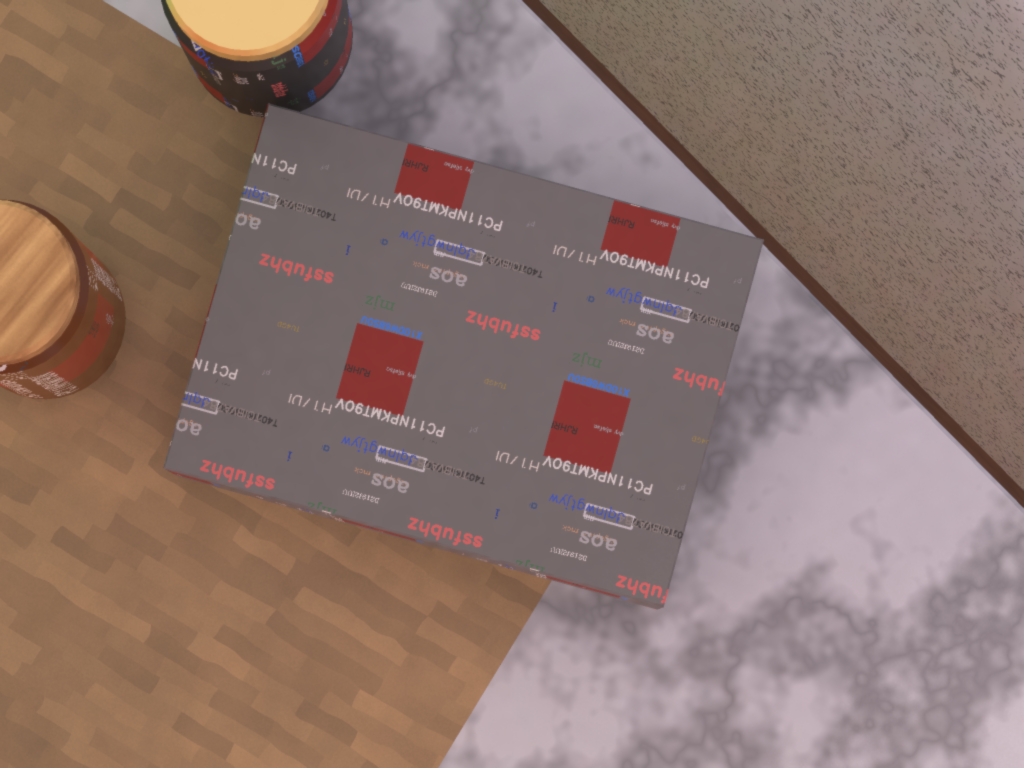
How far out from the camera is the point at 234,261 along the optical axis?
52.55 inches

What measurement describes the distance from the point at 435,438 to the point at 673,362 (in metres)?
0.10

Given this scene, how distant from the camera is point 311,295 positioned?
52.50 inches

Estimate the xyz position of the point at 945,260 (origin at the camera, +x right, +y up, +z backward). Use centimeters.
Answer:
(23.9, 6.8, -178.3)

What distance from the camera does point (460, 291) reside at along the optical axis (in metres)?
1.33

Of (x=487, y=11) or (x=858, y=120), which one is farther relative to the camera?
(x=858, y=120)

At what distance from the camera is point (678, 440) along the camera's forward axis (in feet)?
4.36

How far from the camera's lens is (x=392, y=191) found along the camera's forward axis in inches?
52.65

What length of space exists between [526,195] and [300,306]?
10.4 cm

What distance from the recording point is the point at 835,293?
7.061 ft

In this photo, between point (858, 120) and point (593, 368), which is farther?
point (858, 120)

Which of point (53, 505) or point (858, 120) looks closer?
point (53, 505)

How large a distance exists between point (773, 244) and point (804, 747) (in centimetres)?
83.7

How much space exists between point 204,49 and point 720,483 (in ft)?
0.96

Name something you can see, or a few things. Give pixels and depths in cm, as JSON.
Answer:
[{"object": "box", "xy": [464, 356], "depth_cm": 133.1}]

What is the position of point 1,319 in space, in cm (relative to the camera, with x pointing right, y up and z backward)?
(-19.7, 2.5, -124.5)

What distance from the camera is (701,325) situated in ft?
4.37

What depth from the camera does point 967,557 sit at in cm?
138.5
